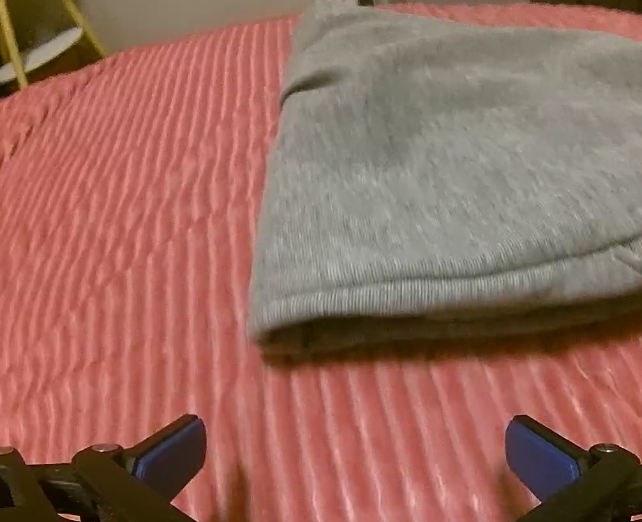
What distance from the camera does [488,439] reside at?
0.186 metres

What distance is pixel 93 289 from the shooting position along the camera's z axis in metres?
0.277

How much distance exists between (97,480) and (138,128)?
386 millimetres

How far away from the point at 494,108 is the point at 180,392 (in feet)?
0.772

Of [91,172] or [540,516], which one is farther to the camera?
[91,172]

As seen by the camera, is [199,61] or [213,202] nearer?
[213,202]

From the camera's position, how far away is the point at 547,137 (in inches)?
9.67

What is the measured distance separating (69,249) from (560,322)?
31.6cm

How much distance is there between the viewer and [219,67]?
0.457 meters

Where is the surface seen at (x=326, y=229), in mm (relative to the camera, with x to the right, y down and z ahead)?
(2, -15, 221)

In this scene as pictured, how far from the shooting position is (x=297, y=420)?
8.07 inches

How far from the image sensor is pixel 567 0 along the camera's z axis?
1.293 metres

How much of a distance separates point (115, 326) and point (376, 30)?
0.259 meters

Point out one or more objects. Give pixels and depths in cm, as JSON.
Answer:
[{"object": "pink bedspread", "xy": [66, 214], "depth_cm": 33.7}]

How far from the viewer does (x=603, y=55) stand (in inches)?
10.45

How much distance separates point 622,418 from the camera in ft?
0.597

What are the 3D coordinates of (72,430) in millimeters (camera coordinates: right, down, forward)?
(-132, 85, 214)
